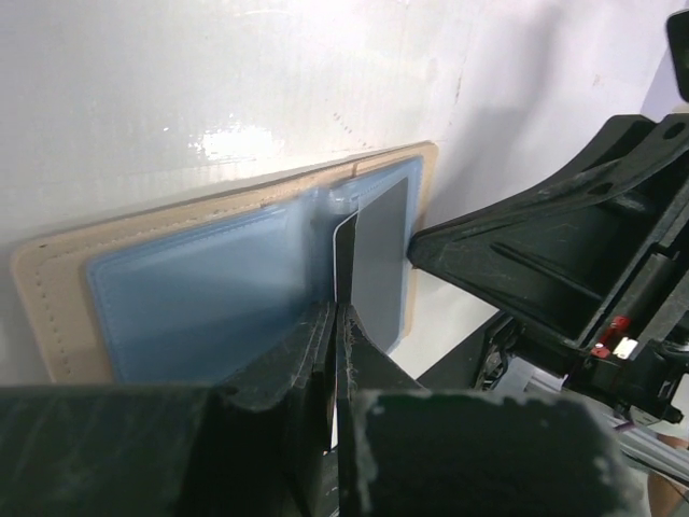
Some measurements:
the card holder at (199, 301) less than 0.021 metres from the end effector fingertips -> No.
